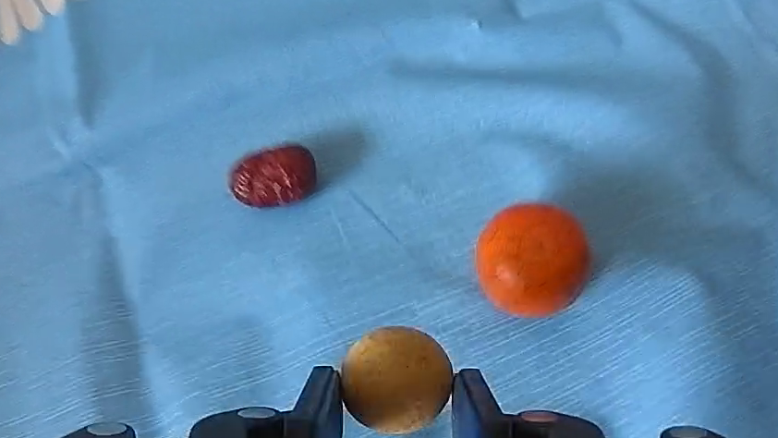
distance between the orange at (530, 258) and the longan at (395, 380) (cm): 8.3
larger camera distance the orange at (530, 258) or the longan at (395, 380): orange
width of the orange at (530, 258) in scene (cm): 3.7
